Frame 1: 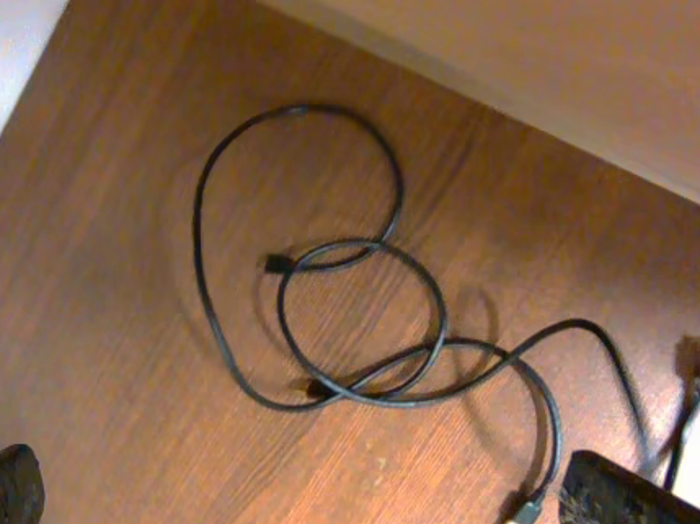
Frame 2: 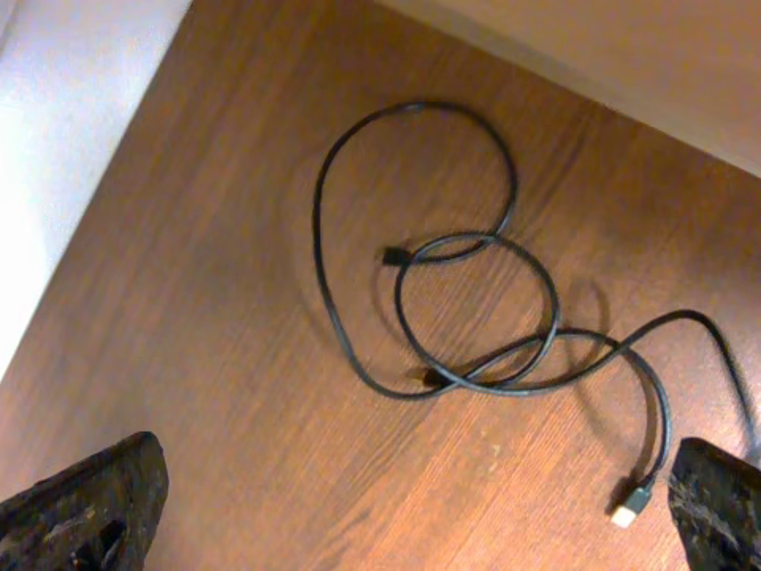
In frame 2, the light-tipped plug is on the right.
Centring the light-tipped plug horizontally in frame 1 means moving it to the left.
